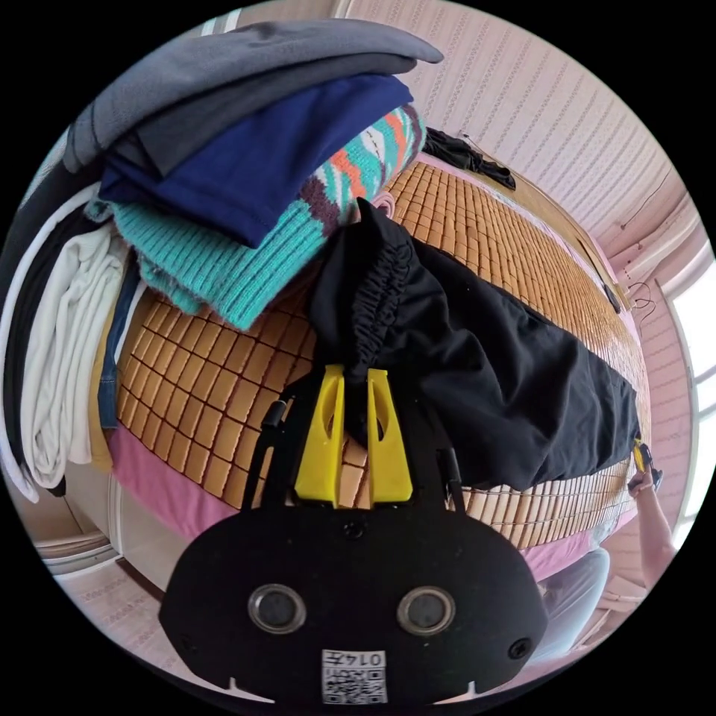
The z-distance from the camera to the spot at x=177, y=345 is 208 mm.
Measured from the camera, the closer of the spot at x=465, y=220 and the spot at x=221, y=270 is the spot at x=221, y=270.
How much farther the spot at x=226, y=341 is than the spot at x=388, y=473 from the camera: 152 mm.
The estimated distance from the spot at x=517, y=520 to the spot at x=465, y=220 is 590 mm.
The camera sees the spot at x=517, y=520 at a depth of 203 mm.
